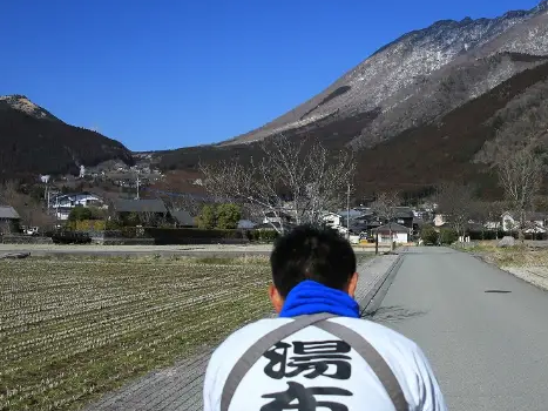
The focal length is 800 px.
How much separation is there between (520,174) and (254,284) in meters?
55.4

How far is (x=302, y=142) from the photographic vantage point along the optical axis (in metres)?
26.0

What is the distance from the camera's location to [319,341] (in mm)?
2147

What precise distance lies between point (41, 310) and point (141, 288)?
708cm

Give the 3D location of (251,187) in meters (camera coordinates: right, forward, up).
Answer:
(-0.48, 17.88, 0.40)

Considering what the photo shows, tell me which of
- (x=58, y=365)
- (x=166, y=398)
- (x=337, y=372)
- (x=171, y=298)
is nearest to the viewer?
(x=337, y=372)

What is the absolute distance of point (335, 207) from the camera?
23.0 meters

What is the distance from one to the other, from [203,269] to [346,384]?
113 feet

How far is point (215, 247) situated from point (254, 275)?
112ft

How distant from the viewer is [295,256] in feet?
8.23

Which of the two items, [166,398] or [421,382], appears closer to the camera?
[421,382]

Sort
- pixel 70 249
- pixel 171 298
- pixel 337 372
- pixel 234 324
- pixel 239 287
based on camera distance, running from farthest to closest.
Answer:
1. pixel 70 249
2. pixel 239 287
3. pixel 171 298
4. pixel 234 324
5. pixel 337 372

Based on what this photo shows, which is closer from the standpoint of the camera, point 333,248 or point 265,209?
point 333,248

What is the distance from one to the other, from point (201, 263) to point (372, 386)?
39.1 metres

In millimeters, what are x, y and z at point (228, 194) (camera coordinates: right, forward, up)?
(-1134, 20396, 280)

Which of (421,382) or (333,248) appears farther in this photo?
(333,248)

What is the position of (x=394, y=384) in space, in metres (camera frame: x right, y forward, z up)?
(0.32, 2.06, -0.47)

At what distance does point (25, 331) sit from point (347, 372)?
40.9 ft

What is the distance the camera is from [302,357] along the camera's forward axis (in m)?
2.12

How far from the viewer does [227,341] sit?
2331 millimetres

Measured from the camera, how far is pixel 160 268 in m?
36.5

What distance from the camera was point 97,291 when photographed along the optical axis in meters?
22.9

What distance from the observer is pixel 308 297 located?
2.33 metres
